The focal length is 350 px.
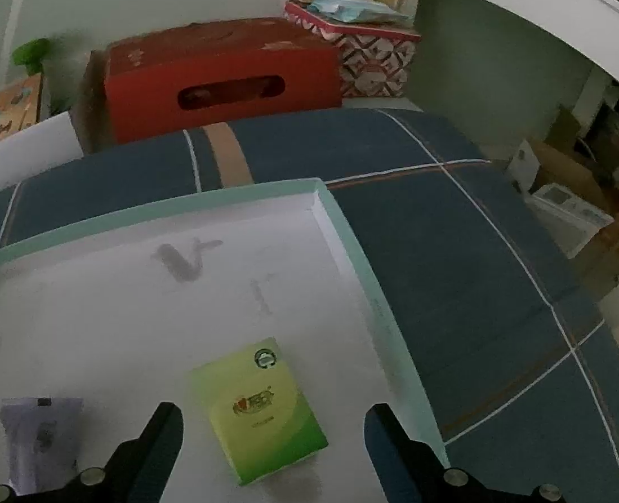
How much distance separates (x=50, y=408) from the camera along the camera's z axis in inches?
4.89

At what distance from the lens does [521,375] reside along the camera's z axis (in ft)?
0.64

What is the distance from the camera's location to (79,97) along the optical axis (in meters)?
0.34

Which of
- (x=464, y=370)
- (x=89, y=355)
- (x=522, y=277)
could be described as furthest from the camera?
(x=522, y=277)

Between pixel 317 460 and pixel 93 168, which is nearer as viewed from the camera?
pixel 317 460

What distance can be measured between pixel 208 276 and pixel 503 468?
0.22m

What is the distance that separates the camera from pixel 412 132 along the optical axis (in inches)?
14.44

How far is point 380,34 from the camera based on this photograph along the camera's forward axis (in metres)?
0.49

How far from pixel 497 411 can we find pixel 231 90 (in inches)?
17.57

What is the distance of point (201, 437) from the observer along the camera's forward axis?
0.15 metres

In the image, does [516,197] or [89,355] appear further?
[516,197]

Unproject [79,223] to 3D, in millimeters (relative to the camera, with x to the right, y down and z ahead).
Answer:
(-156, -26, 202)

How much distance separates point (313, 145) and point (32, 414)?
1.015 ft

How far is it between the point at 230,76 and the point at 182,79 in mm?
61

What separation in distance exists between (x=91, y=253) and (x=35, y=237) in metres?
0.05

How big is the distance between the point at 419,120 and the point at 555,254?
219mm

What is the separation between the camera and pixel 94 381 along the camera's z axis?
0.16 meters

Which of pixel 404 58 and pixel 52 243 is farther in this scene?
pixel 404 58

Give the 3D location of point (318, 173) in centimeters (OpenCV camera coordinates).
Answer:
(0.9, -6.8, 29.5)

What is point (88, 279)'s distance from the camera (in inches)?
7.93

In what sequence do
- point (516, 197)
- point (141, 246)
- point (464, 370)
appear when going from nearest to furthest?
point (464, 370) < point (141, 246) < point (516, 197)

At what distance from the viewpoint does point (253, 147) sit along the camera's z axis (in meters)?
0.32

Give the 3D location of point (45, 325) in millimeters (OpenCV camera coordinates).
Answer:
(-171, 41, 175)
